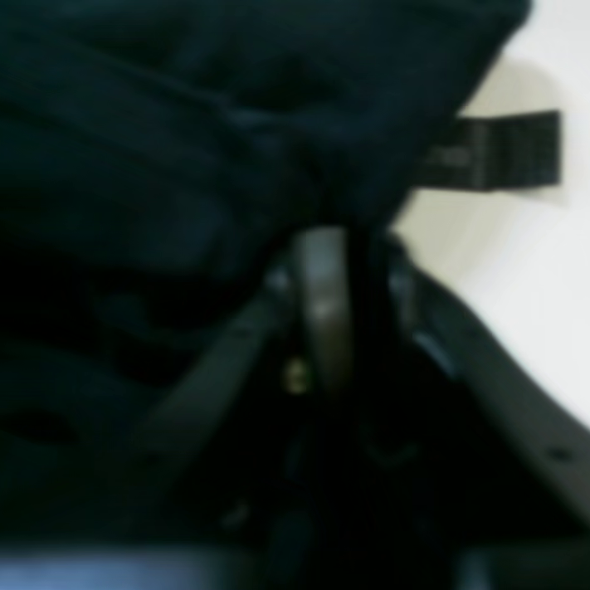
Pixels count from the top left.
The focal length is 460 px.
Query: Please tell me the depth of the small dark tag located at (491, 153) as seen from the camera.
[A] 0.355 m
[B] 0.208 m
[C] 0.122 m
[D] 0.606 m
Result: C
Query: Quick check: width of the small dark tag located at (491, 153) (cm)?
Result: 1.9 cm
